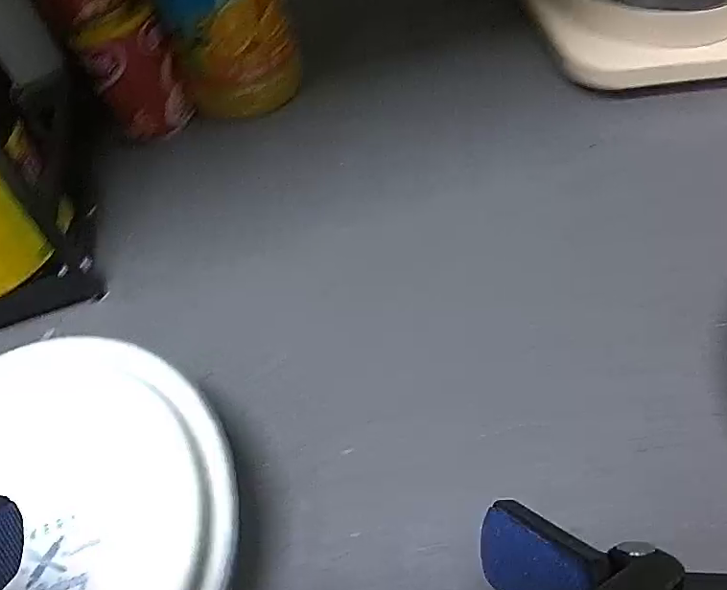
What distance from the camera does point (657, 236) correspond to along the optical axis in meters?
0.313

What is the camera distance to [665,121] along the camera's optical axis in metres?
0.367

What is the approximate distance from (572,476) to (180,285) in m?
0.225

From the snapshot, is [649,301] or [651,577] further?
[649,301]

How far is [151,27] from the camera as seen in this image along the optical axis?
16.32 inches

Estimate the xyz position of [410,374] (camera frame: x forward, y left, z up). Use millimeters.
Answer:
(312, -21, -35)

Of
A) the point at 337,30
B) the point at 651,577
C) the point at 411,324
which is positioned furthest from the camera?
the point at 337,30

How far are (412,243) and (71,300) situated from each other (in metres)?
0.188

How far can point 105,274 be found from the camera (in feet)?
1.277

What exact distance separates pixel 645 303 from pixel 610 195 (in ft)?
0.215

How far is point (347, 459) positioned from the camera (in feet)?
0.967

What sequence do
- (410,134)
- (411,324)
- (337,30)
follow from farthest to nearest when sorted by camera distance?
(337,30) → (410,134) → (411,324)

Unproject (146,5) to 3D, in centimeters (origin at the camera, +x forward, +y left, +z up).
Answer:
(40.7, 13.1, 18.7)

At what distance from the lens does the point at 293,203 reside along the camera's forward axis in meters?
0.397

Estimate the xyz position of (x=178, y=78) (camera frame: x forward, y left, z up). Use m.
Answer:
(0.447, 0.119, 0.147)

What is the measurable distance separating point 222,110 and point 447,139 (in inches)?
6.19

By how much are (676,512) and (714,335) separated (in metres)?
0.077

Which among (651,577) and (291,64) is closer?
(651,577)

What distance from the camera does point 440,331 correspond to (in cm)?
32.0

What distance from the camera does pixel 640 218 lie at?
0.321 metres

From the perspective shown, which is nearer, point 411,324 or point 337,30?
point 411,324

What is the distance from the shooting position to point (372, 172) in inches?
15.52

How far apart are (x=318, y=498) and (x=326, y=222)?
156 mm
